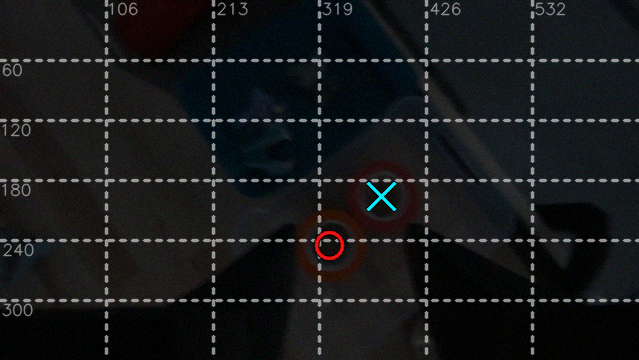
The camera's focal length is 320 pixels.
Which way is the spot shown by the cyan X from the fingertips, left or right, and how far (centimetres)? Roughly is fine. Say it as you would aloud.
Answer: right: four centimetres
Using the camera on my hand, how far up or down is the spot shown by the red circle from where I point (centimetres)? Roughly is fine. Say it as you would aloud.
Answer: down: eleven centimetres
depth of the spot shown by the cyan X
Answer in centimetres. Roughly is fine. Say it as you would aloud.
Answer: thirty centimetres
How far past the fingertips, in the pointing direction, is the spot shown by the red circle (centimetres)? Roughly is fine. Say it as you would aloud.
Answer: seventeen centimetres
